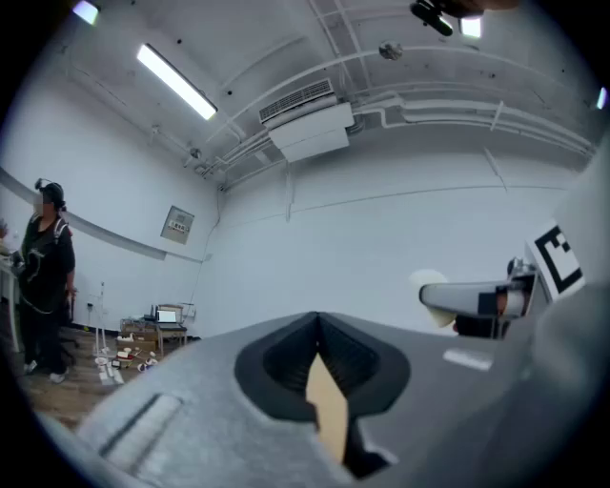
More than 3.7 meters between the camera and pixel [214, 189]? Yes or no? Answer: no
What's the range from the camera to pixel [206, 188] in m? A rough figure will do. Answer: about 2.2 meters
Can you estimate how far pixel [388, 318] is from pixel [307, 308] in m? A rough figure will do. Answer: about 0.7 meters
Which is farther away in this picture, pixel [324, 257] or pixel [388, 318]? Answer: pixel [324, 257]
